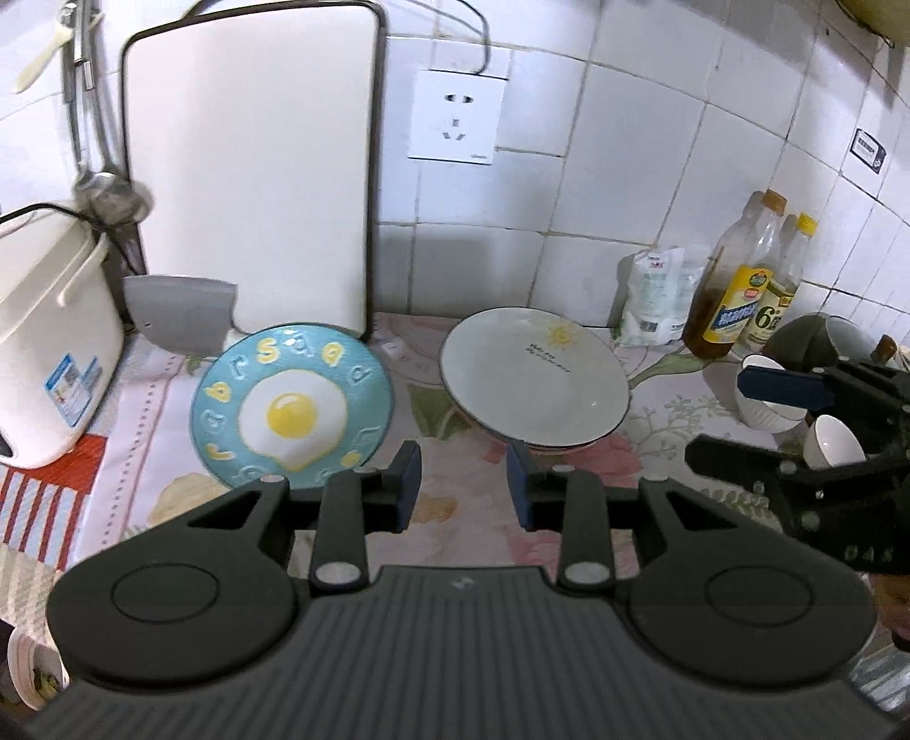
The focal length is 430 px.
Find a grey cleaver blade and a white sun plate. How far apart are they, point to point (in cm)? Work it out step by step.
Grey cleaver blade: pixel (180, 311), depth ~ 40.7 cm
White sun plate: pixel (535, 376), depth ~ 44.9 cm
Offset across the image ~ 40.7 cm
Depth offset = 44.9 - 40.7 = 4.2 cm
Distance = sqrt(offset across the image**2 + depth offset**2) = sqrt(40.7**2 + 4.2**2) = 40.9 cm
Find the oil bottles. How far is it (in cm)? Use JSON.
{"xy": [740, 285], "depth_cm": 46.6}
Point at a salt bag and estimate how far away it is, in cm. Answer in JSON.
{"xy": [657, 302], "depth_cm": 49.5}
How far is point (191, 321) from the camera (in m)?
0.415
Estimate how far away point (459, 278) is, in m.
0.506
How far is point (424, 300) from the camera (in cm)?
52.2
